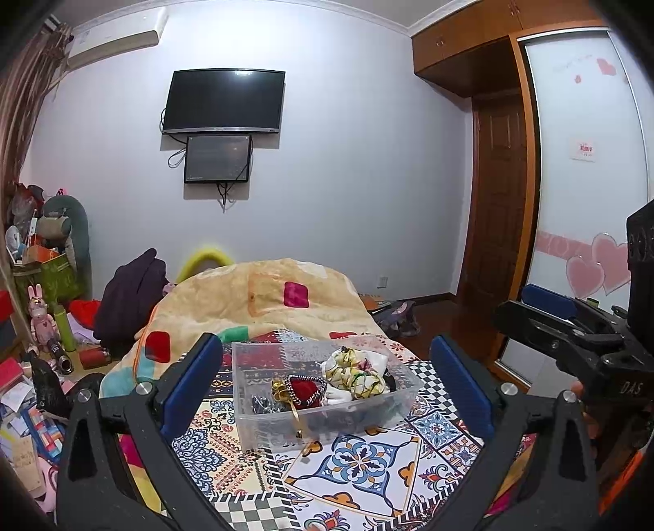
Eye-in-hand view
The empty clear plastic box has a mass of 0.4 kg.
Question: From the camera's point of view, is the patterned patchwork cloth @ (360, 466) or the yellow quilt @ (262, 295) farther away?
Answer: yellow quilt

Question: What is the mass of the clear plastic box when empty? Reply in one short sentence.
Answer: The empty clear plastic box has a mass of 0.4 kg.

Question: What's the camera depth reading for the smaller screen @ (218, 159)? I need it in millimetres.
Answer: 1241

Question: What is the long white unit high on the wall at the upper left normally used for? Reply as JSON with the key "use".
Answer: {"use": "cooling the air in a room"}

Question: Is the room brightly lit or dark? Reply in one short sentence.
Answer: The room is brightly lit.

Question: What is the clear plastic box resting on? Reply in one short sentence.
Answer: The clear plastic box is resting on a colourful patterned cloth.

